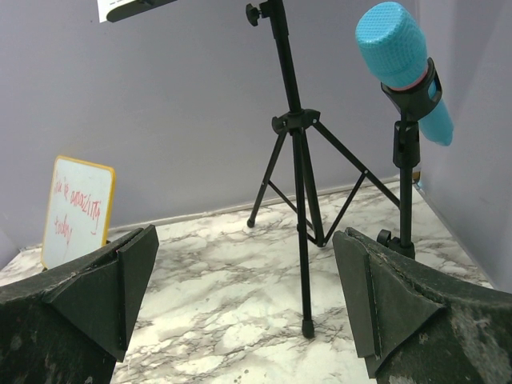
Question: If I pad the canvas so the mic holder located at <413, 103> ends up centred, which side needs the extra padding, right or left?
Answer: right

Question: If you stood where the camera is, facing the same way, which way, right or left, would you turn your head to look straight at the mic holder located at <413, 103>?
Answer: right

